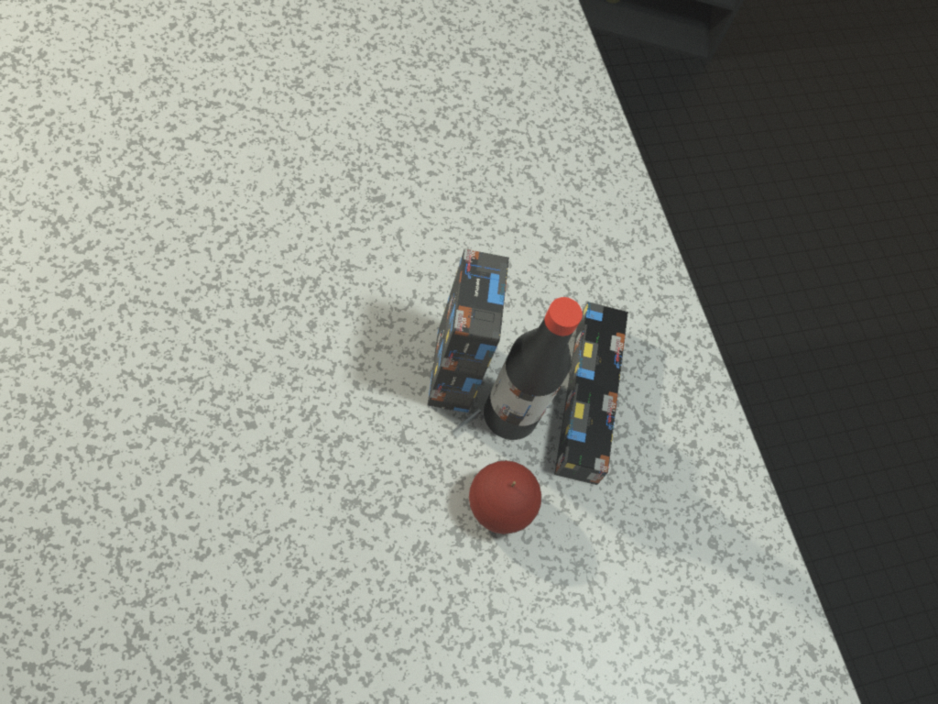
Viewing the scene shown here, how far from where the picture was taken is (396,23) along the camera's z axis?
1.33 meters

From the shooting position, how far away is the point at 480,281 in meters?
0.98

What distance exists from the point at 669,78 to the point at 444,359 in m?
1.75

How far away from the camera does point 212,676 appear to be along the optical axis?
94.7 cm

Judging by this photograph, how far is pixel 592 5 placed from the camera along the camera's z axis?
258.3cm

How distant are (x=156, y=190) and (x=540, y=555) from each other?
1.917ft

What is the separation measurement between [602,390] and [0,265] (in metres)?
0.65

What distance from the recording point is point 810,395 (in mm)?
2200

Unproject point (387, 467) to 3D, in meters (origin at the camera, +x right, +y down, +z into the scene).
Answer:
(-0.084, 0.119, 1.065)

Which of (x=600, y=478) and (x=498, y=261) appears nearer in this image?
(x=498, y=261)

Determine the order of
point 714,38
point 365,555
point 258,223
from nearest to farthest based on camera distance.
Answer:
point 365,555 → point 258,223 → point 714,38

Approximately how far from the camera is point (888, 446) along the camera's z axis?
85.72 inches

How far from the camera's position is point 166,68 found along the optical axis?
4.069 ft

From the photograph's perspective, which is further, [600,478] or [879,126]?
[879,126]

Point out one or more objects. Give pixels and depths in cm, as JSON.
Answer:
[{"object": "box", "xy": [468, 330], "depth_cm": 95.5}]

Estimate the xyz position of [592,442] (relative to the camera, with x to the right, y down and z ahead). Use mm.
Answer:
(127, 93, 1074)

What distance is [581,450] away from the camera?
3.502 ft

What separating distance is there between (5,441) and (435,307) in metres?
0.46
